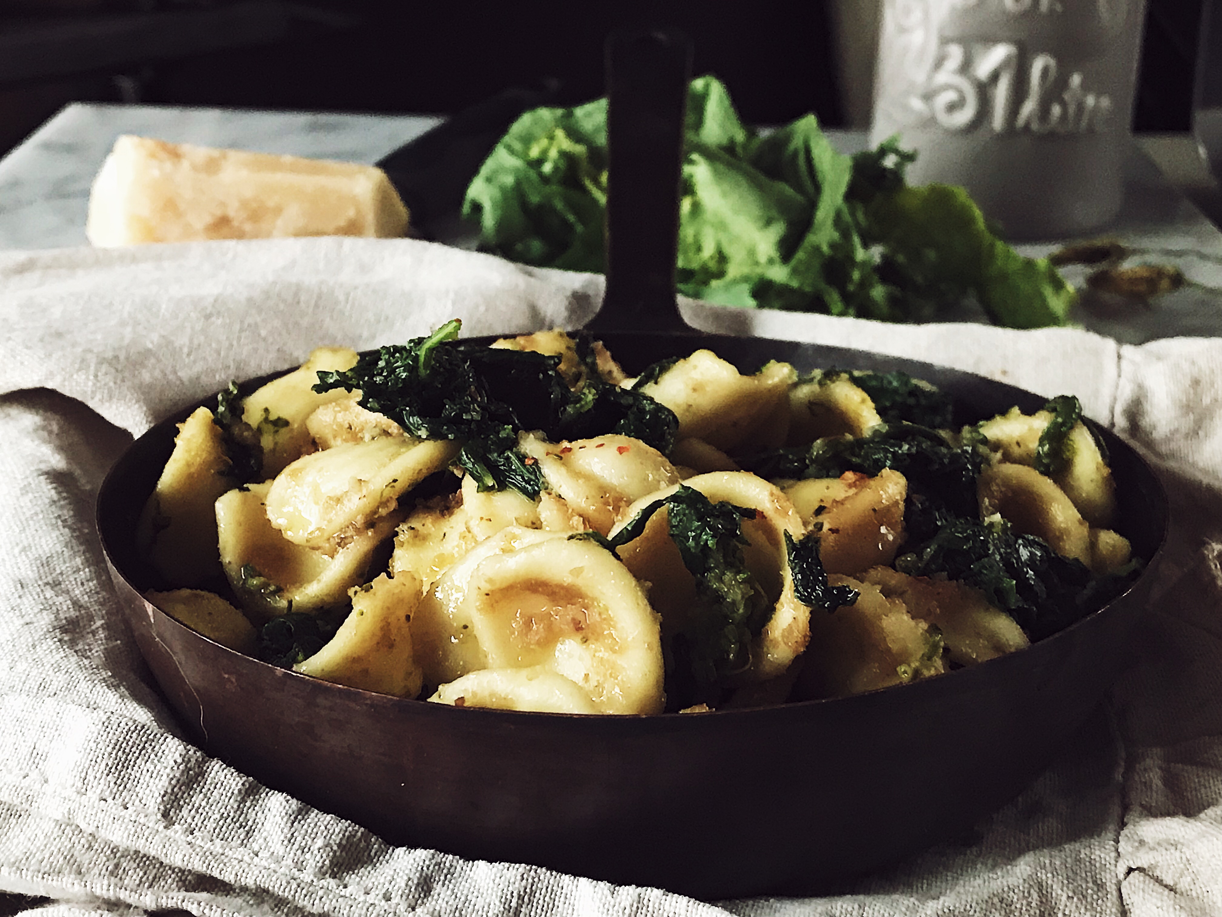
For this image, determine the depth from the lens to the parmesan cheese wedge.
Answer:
Around 53.0 cm.
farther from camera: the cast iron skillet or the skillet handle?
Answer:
The skillet handle, by depth.
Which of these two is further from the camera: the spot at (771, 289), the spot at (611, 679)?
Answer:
the spot at (771, 289)
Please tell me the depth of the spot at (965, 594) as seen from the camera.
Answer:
Approximately 33.0 cm.
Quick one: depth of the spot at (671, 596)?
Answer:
Around 32.0 cm.
